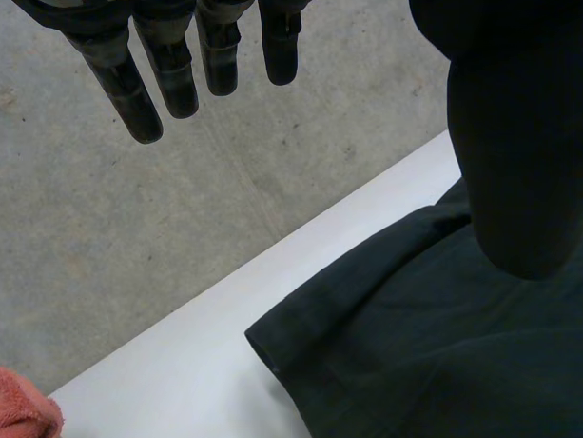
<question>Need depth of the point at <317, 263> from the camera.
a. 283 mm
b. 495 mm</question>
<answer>b</answer>
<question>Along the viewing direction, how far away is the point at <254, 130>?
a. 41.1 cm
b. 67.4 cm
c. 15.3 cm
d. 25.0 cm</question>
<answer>b</answer>
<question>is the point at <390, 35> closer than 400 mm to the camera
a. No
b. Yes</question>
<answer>a</answer>
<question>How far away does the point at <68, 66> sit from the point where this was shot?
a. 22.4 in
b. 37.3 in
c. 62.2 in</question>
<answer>a</answer>
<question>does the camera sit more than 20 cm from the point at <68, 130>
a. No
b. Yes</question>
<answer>b</answer>
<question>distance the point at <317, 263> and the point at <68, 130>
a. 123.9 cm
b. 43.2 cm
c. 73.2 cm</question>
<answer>b</answer>
